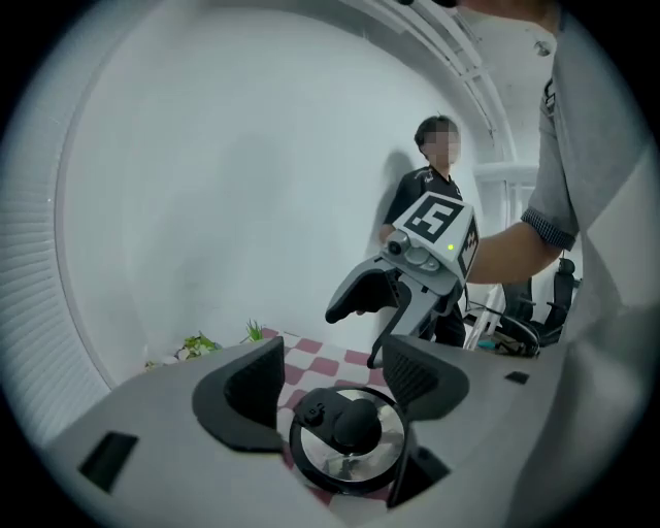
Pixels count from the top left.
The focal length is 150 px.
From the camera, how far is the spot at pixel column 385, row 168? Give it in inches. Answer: About 28.9 in.
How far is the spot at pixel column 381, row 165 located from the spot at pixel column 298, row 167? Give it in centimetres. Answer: They're about 44.6 cm apart.
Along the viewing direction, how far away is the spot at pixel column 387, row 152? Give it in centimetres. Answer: I'd estimate 72.1 cm.
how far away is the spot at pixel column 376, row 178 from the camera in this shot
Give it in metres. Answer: I'd say 0.722 m.
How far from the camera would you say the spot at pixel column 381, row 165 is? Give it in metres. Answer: That's 0.719 m.
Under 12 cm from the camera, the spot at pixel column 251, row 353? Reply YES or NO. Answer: YES
